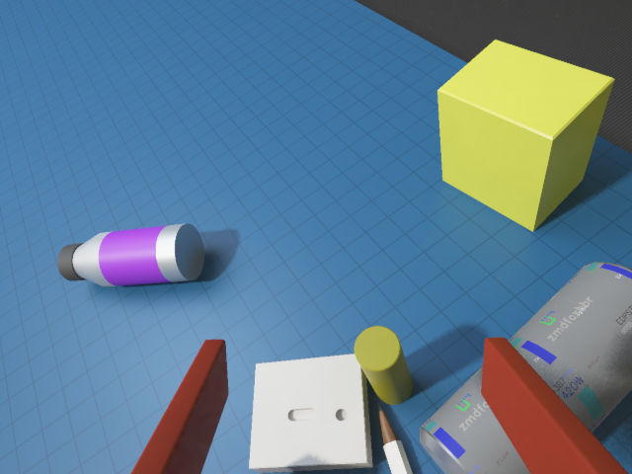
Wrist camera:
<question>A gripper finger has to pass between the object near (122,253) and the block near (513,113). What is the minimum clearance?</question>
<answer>~8 in</answer>
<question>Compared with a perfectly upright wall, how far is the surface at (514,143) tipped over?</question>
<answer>~0°</answer>
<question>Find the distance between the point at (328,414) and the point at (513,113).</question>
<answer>~8 in</answer>
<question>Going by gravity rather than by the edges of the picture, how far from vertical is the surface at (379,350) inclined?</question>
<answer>~90°</answer>
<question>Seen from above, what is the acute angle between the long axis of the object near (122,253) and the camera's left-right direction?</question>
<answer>~4°</answer>
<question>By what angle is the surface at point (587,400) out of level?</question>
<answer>~40°</answer>
